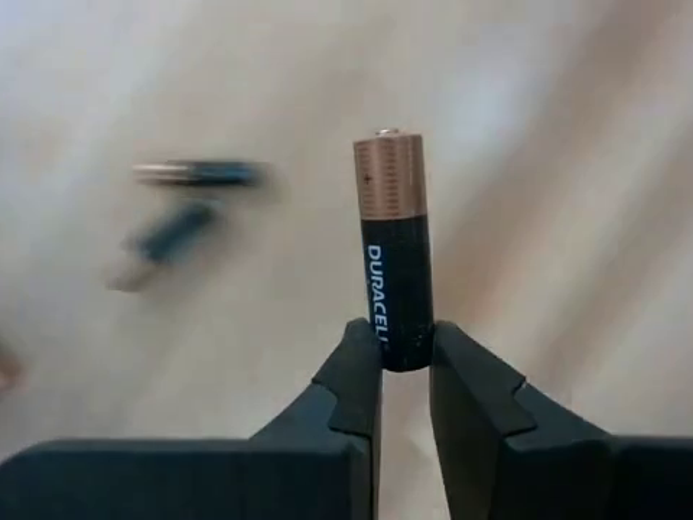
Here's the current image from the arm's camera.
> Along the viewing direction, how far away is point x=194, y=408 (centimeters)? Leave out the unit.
20.4
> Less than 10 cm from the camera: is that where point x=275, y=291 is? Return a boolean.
False
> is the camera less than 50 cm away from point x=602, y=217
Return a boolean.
True
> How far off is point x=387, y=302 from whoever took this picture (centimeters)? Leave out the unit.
9.4
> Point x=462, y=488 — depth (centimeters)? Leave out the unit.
7.7
